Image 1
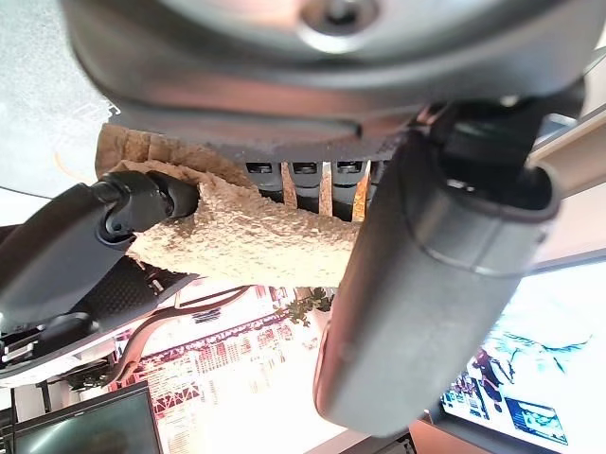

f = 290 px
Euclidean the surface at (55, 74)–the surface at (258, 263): 802 mm
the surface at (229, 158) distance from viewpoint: 85 mm
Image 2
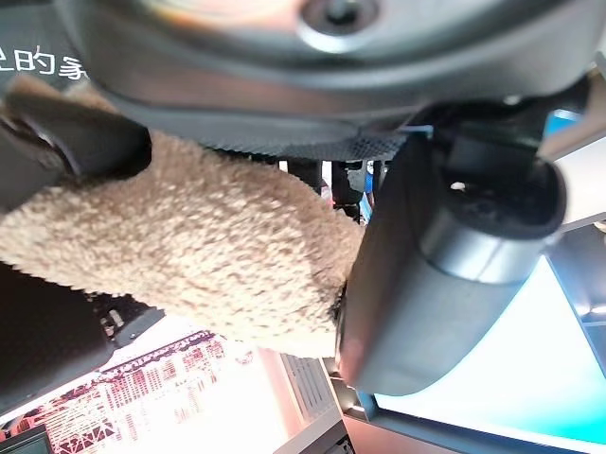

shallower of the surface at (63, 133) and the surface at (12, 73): The surface at (63, 133)
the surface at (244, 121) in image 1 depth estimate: 64 mm
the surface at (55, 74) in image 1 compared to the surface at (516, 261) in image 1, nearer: The surface at (516, 261) in image 1
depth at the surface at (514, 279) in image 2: 63 mm
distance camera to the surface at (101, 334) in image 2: 132 mm
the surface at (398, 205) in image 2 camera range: 68 mm
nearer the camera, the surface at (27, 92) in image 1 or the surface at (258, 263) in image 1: The surface at (258, 263) in image 1
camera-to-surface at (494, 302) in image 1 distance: 67 mm
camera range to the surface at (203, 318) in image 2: 88 mm
